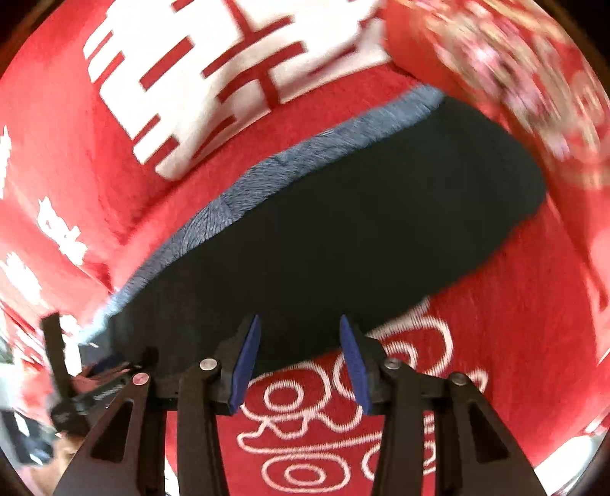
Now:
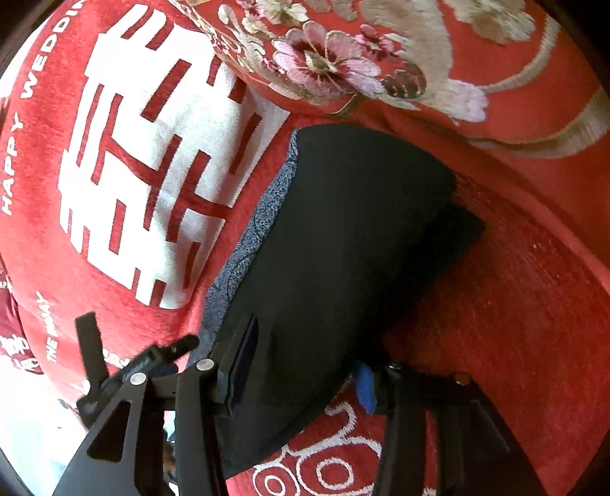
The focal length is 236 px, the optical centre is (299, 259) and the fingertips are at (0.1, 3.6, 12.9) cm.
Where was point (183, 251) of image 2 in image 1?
[219, 118]
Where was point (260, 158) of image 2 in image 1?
[338, 79]
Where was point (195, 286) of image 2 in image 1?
[198, 162]
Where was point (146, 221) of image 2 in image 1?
[210, 68]
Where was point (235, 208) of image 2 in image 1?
[286, 106]
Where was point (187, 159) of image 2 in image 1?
[286, 40]
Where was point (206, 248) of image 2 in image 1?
[236, 127]
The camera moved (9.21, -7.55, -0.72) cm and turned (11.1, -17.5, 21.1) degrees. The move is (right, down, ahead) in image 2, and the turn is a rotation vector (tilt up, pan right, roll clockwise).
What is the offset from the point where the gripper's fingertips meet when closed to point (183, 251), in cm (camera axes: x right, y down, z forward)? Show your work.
In image 1: (219, 118)
Lens distortion: too large to triangulate
Estimated depth ≈ 28.9 cm
Right of the camera ≈ -15.6 cm
Down from the camera ≈ -1.1 cm
From the fingertips = (right, down, depth) − fingertips = (-15.6, -1.1, 28.9) − (0.1, 3.6, 12.9) = (-15.7, -4.7, 16.0) cm
Between the fingers? no
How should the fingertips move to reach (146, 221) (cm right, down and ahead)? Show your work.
In image 1: (210, 68)
Lens distortion: too large to triangulate
Estimated depth ≈ 23.8 cm
Right of the camera ≈ -18.5 cm
Down from the camera ≈ -4.5 cm
From the fingertips = (right, down, depth) − fingertips = (-18.5, -4.5, 23.8) − (0.1, 3.6, 12.9) = (-18.6, -8.1, 10.9) cm
Between the fingers? no
